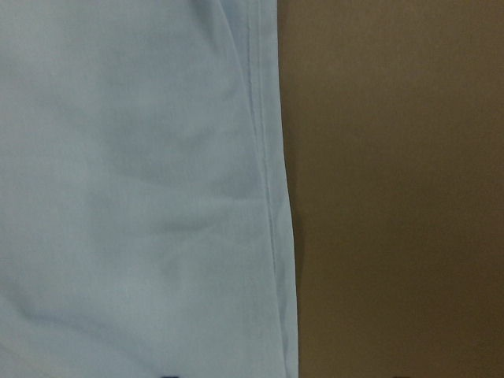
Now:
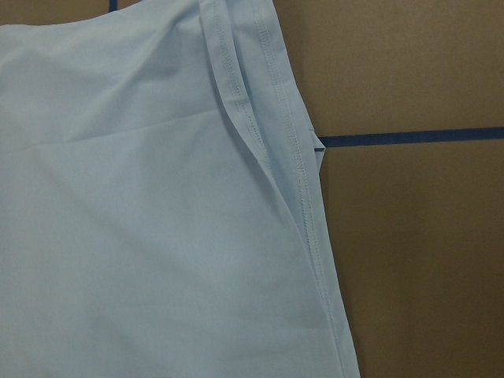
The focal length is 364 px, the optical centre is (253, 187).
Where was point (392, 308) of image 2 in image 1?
[349, 180]
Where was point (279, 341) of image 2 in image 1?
[194, 213]
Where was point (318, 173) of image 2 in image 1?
out of view
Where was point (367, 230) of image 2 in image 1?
[331, 76]
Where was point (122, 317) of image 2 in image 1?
out of view
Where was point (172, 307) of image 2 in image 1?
[48, 158]
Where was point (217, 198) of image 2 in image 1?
[128, 12]
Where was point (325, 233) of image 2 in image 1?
[275, 74]
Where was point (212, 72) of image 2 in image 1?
out of view
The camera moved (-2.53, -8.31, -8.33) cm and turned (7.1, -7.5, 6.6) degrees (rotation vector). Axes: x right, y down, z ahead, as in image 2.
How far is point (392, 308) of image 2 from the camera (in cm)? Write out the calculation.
Same point in image 1: (349, 180)
Lens distortion: small
With the camera's turn undone = (349, 180) rotated by (-7.1, 7.5, -6.6) degrees = (404, 212)
Parallax in y = 212 − 308 = -96 px
Pixels from centre = 212 − 187 = 25 px
Depth = (focal length × move down − pixels from centre × move ahead) ÷ parallax = (364 × (-8.31) − 25 × (-8.33)) ÷ (-96) = (-3024.84 − (-208.25)) ÷ (-96) = -2816.59 ÷ (-96) = 29.3 cm
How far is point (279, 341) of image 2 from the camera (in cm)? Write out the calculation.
Same point in image 1: (194, 213)
Lens distortion: small
With the camera's turn undone = (194, 213) rotated by (-7.1, 7.5, -6.6) degrees = (247, 262)
Parallax in y = 262 − 341 = -79 px
Pixels from centre = 262 − 187 = 75 px
Depth = (focal length × move down − pixels from centre × move ahead) ÷ parallax = (364 × (-8.31) − 75 × (-8.33)) ÷ (-79) = (-3024.84 − (-624.75)) ÷ (-79) = -2400.09 ÷ (-79) = 30.4 cm
